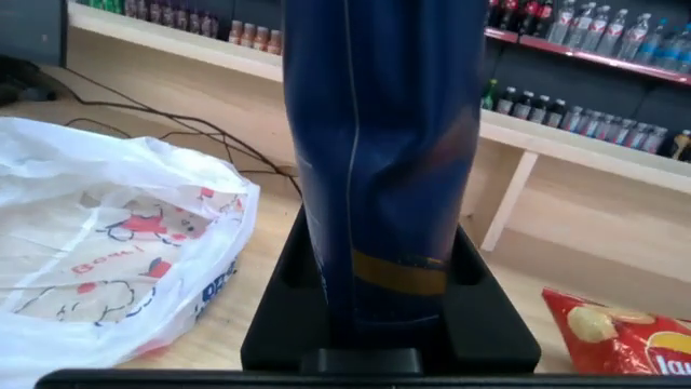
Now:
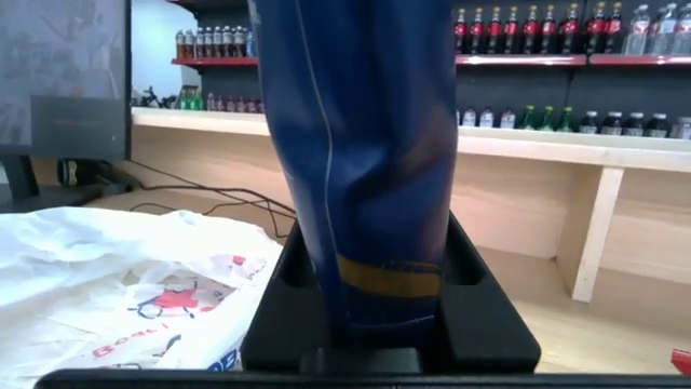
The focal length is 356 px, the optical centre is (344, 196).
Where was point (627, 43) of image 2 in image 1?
[552, 31]
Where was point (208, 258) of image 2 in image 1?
[175, 188]
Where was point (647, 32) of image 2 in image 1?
[568, 25]
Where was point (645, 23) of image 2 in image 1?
[569, 15]
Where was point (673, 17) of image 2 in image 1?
[590, 16]
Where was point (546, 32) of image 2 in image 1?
[491, 4]
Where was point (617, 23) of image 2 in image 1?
[548, 9]
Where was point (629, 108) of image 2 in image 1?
[540, 90]
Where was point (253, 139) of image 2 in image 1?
[206, 67]
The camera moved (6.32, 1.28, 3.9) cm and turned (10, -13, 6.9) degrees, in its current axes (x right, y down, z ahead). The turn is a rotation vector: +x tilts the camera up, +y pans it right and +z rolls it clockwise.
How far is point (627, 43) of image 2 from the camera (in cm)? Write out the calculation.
Same point in image 1: (552, 31)
Lens distortion: small
Without the rotation = (552, 31) rotated by (-10, 13, -6.9) degrees = (635, 51)
Parallax in x = 635 − 627 = 8 px, too small to triangulate
Estimated depth ≈ 164.0 cm
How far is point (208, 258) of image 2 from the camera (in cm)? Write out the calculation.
Same point in image 1: (175, 188)
Lens distortion: small
Without the rotation = (175, 188) rotated by (-10, 13, -6.9) degrees = (268, 263)
Parallax in x = 268 − 208 = 60 px
Pixels from centre = 268 − 344 = -76 px
Depth = (focal length × move right − pixels from centre × move ahead) ÷ parallax = (356 × 6.32 − (-76) × 3.9) ÷ 60 = (2249.92 − (-296.4)) ÷ 60 = 2546.32 ÷ 60 = 42.4 cm
